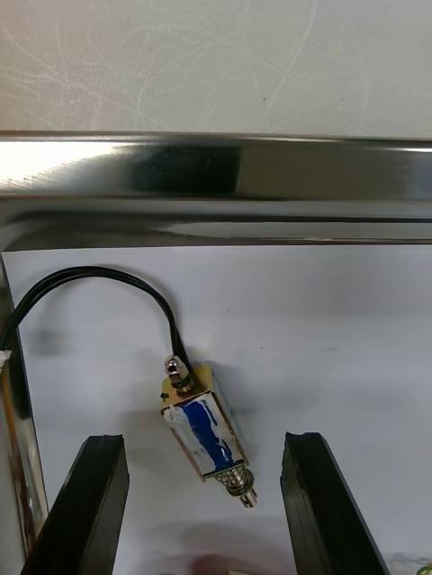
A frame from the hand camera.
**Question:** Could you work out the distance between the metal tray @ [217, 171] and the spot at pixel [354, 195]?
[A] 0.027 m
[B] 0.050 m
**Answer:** A

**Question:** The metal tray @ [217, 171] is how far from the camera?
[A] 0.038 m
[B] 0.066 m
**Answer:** B

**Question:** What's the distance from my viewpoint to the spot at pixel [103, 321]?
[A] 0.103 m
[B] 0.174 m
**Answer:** A

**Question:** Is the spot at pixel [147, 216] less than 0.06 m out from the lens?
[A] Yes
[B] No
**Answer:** B

